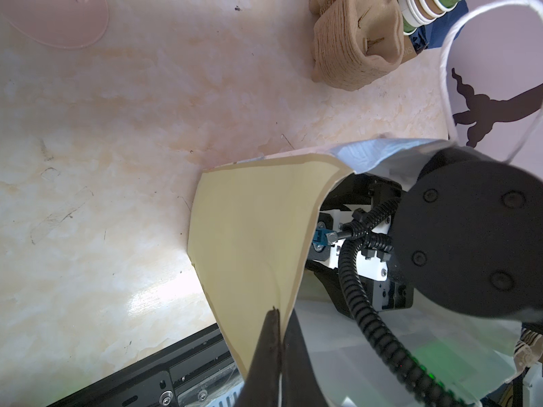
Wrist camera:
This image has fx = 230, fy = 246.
Question: Say the depth of the spot at (298, 279). Answer in cm. Number only.
Answer: 8.5

Question: Measure the spot at (298, 279) to the spot at (413, 55), straight line. Answer in cm. Number only.
Answer: 53.0

Question: Which one is less deep in the scene, the spot at (88, 80) or the spot at (495, 44)?
Answer: spot at (88, 80)

Question: checking depth order, the spot at (536, 160) or the spot at (413, 55) nearer the camera?
Answer: spot at (413, 55)

Question: Compute the depth of the spot at (79, 251) in camera coordinates. Answer in cm. Number only.
Answer: 26.2

